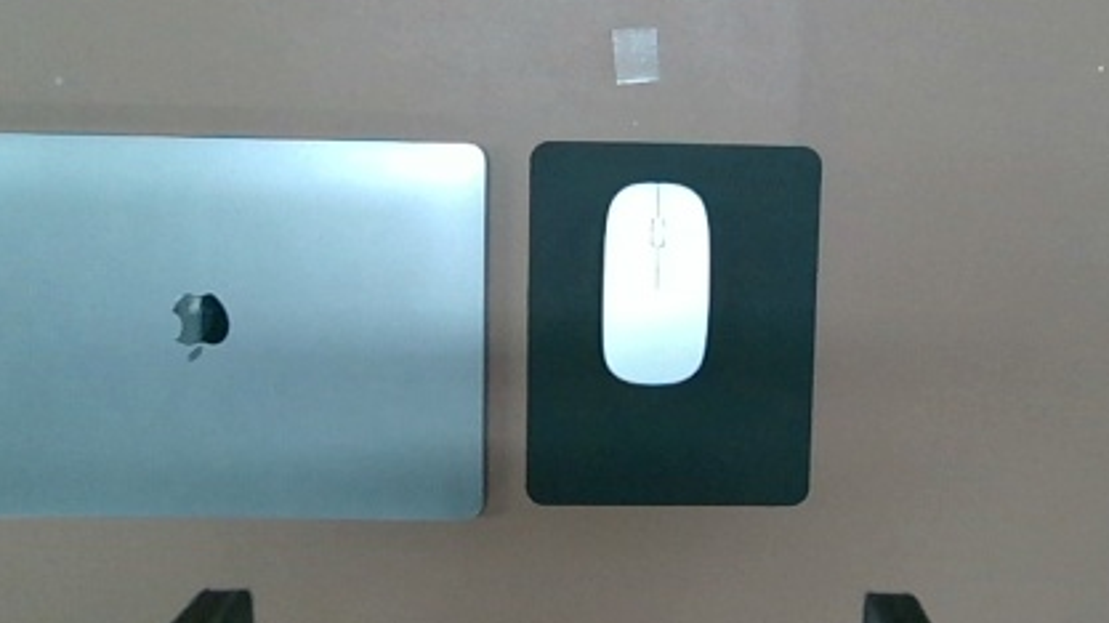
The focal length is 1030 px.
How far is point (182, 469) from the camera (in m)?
0.568
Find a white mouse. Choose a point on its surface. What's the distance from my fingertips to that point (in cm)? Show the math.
Where the fingertips would meet: at (560, 617), depth ≈ 16.4 cm
White mouse: at (658, 286), depth ≈ 58.3 cm
Ahead = object depth - fingertip depth = 58.3 - 16.4 = 41.9 cm
Right of the fingertips ≈ 2.9 cm
Down from the fingertips ≈ -2.9 cm
Total distance = √(ahead² + right² + down²) = √(41.9² + 2.9² + (-2.9)²) = 42.1 cm
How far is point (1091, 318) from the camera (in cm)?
59.8
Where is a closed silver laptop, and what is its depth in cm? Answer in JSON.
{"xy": [206, 326], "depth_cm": 56.1}
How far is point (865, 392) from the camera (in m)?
0.595
